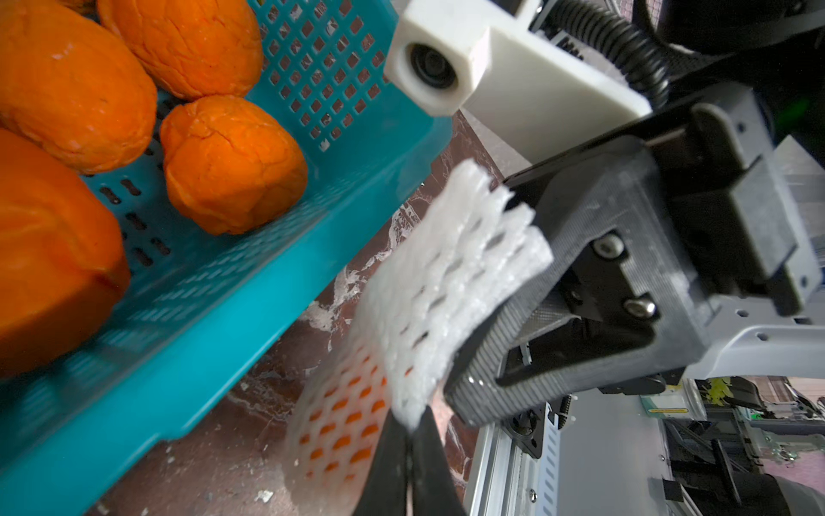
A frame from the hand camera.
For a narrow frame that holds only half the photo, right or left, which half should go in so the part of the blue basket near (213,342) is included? Left
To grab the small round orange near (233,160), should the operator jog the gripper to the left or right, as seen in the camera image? Left
